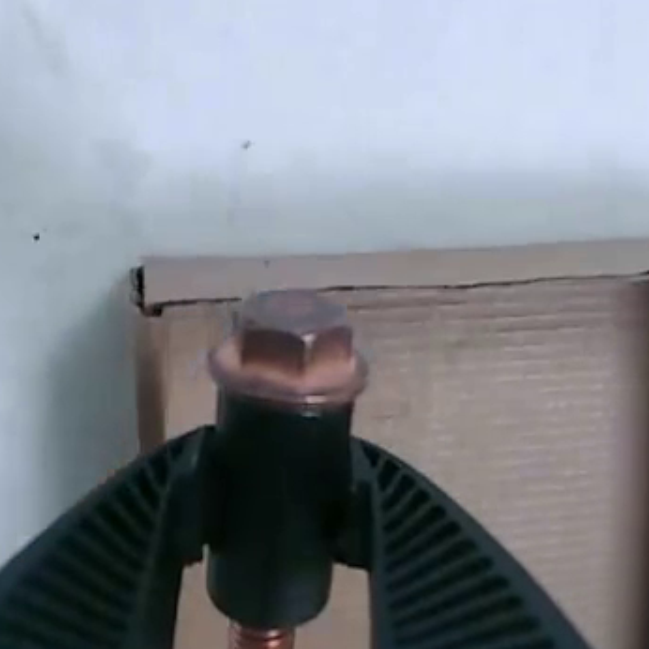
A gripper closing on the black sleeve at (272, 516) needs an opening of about 0.020 meters.
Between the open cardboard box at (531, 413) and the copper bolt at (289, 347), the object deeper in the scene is the open cardboard box.
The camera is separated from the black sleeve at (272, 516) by 0.119 meters.
